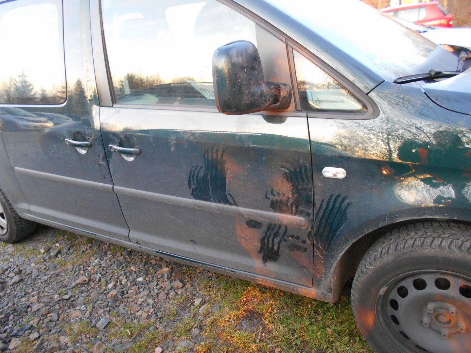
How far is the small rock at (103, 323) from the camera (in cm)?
216.6
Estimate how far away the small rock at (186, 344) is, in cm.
194.3
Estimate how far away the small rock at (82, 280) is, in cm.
254.5
